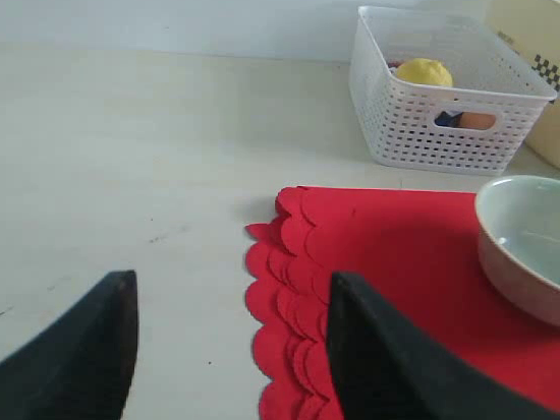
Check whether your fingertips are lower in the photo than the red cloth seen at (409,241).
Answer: Yes
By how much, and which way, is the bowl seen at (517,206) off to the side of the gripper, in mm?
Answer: Right by 215 mm
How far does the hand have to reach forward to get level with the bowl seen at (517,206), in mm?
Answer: 251 mm
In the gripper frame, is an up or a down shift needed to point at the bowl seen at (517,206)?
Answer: Down
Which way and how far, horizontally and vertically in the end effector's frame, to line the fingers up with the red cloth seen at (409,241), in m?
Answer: Right by 0.14 m, down by 0.11 m
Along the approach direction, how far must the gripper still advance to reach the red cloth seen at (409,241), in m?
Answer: 0.25 m
